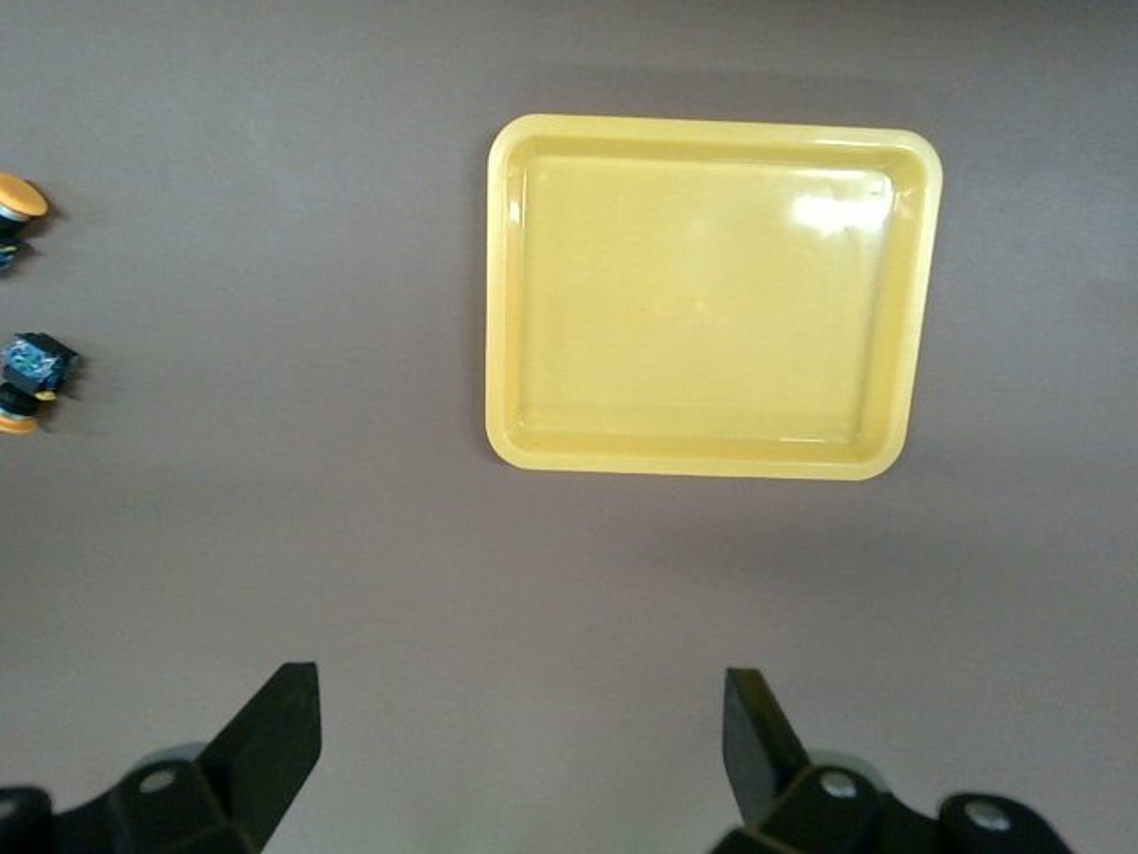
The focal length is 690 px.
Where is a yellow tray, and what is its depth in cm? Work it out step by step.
Position in the image: (705, 285)
Edges: (488, 290), (923, 305)
Apparent span = sqrt((923 - 488)**2 + (305 - 290)**2) = 435 px
Physical span ~ 33.8 cm
Distance = focal length * physical span / apparent span = 690 * 33.8 / 435 = 53.6 cm
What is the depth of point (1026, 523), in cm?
59.0
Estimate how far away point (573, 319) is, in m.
0.55
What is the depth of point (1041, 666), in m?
0.62
